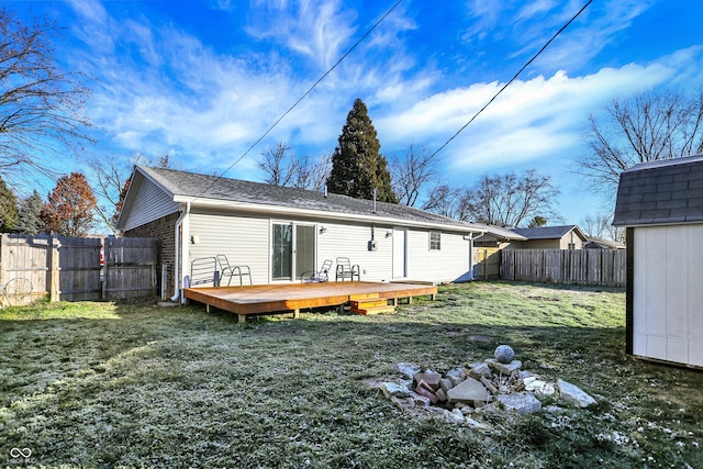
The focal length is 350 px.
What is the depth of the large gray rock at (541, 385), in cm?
299.2
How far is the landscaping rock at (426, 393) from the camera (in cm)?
283.6
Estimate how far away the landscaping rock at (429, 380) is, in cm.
300.4
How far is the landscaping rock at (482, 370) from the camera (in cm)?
317.8
